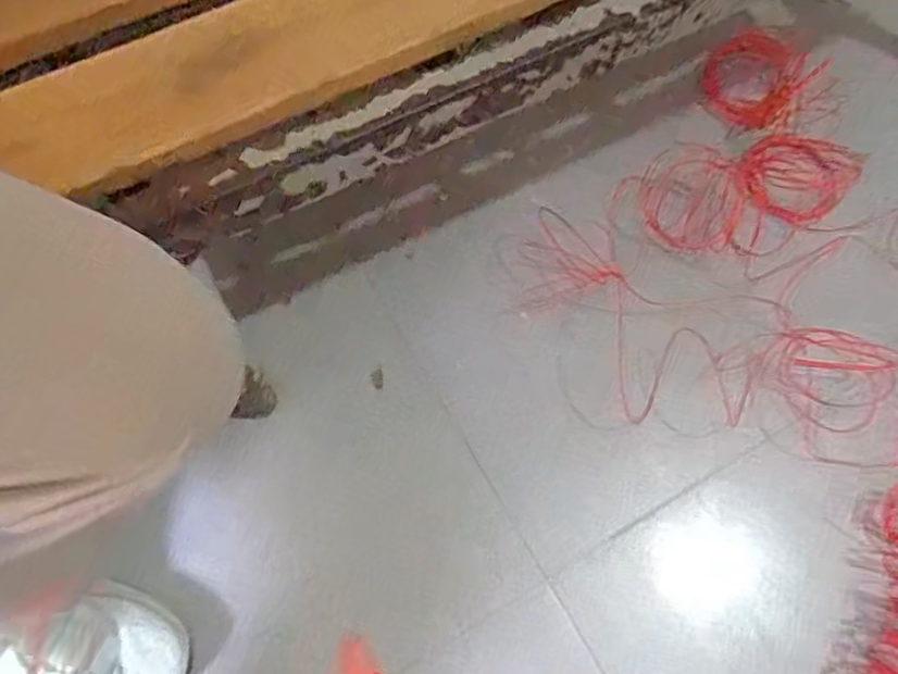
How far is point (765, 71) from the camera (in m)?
0.926
